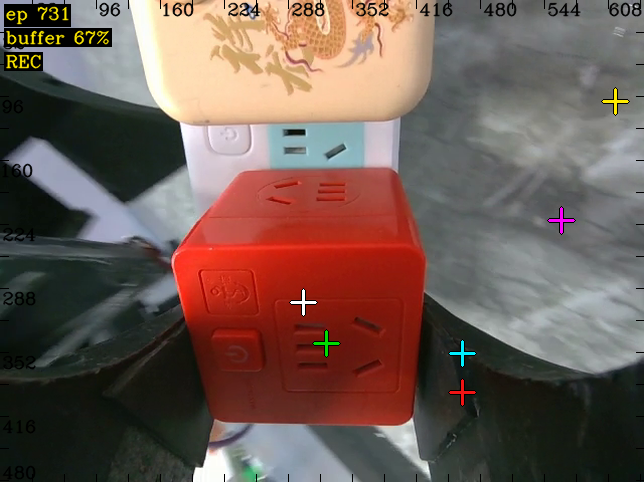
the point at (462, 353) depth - 7.9 cm.
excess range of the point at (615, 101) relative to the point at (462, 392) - 4.9 cm.
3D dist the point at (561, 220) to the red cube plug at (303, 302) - 11.5 cm.
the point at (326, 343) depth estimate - 9.8 cm.
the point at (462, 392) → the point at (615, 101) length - 10.9 cm.
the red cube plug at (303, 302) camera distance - 9.4 cm.
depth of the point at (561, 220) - 15.2 cm.
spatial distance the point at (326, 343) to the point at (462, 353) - 3.4 cm.
